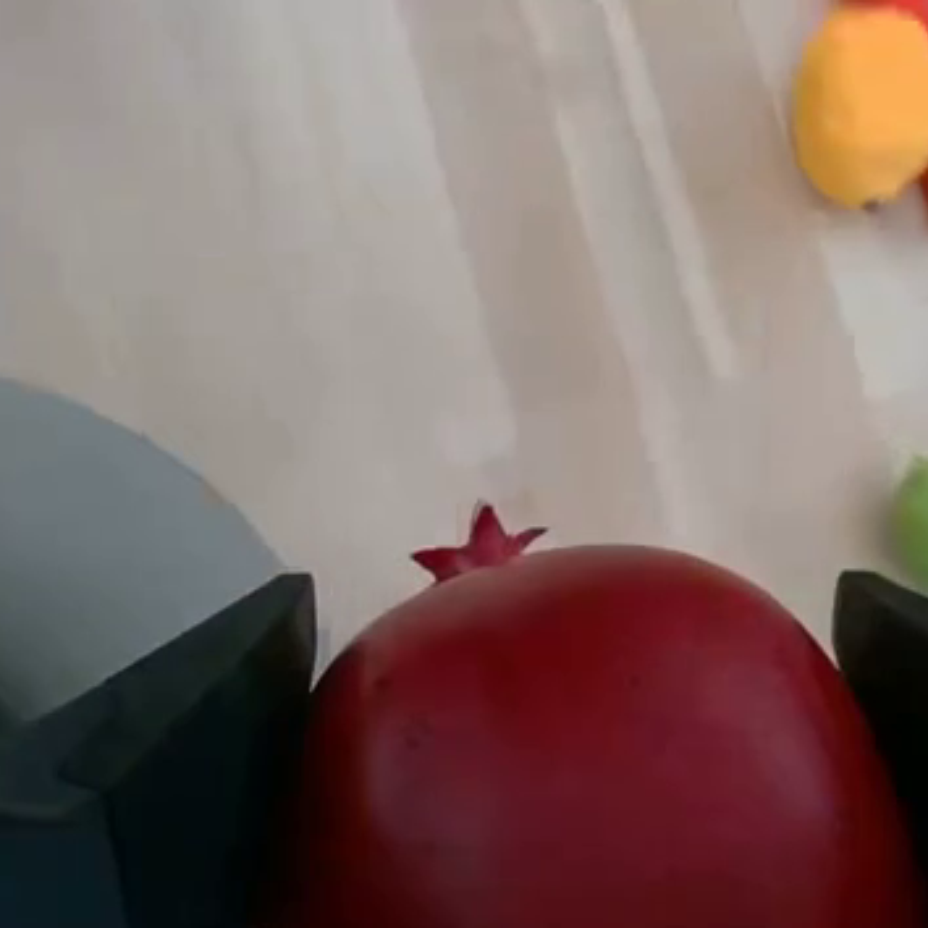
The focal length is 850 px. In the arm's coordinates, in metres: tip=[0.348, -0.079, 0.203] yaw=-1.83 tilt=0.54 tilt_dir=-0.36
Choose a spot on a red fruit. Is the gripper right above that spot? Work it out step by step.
Red fruit: at (596, 748)
Where the gripper would land: (555, 612)
Gap right in the picture ≈ -0.002 m
Gap up in the picture ≈ -0.012 m
Picture right, in the arm's axes = (cos(yaw), sin(yaw)) = (cos(-1.83), sin(-1.83)) = (-0.256, -0.967)
Picture up, in the arm's axes = (-sin(yaw), cos(yaw)) = (0.967, -0.256)
Move = gap right × picture right + gap up × picture up = -0.002 × (-0.256, -0.967) + (-0.012) × (0.967, -0.256) = (-0.011, 0.005) m
New position = tip + move = (0.348, -0.079) + (-0.011, 0.005) = (0.337, -0.074) m
Length of the move = √((-0.011)² + 0.005²) = 0.012 m
Lined up (within 0.02 m)? 0.012 < 0.02, so yes
